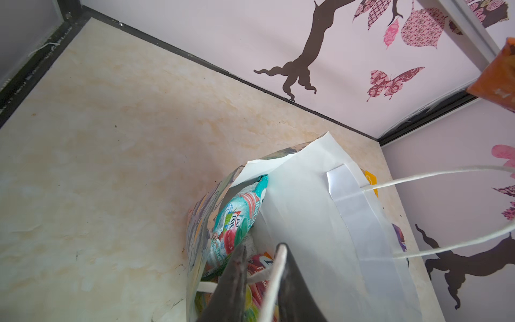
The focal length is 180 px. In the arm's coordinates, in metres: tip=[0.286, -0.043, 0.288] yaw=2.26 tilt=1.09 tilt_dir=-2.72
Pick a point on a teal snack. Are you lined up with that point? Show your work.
Teal snack: pixel (239, 212)
Going straight down, the gripper lands at: (185, 269)
Error right in the image ≈ 0.044 m
Error up in the image ≈ 0.063 m
Image right, in the arm's axes = (cos(yaw), sin(yaw)) = (cos(2.26), sin(2.26)) = (-0.636, 0.772)
Image up, in the arm's axes = (-sin(yaw), cos(yaw)) = (-0.772, -0.636)
Move = error right · image right + error up · image up = 0.044 · (-0.636, 0.772) + 0.063 · (-0.772, -0.636) = (-0.077, -0.006) m
New position = tip + move = (0.286, -0.043) + (-0.077, -0.006) = (0.209, -0.049) m
Length of the move = √((-0.077)² + (-0.006)²) = 0.077 m
Lined up (within 0.02 m)? 0.077 ≥ 0.02, so no
